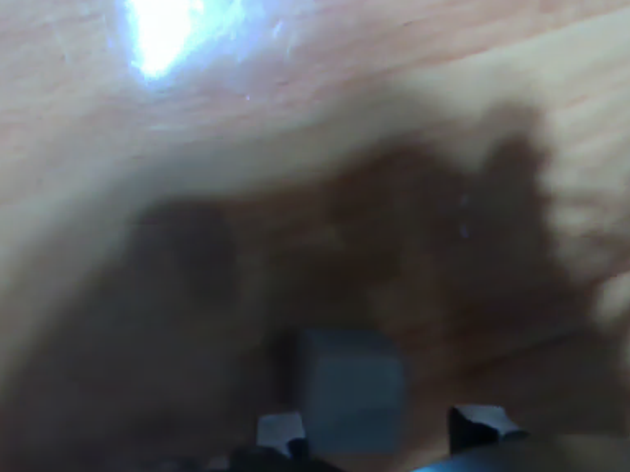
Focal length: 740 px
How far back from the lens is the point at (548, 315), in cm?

26.1 centimetres

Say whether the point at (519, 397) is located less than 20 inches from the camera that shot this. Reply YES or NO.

YES

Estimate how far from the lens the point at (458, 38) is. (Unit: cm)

23.6 centimetres

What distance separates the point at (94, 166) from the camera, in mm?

223 millimetres

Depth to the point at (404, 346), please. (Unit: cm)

25.4 centimetres

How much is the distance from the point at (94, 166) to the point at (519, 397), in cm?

16.4 centimetres

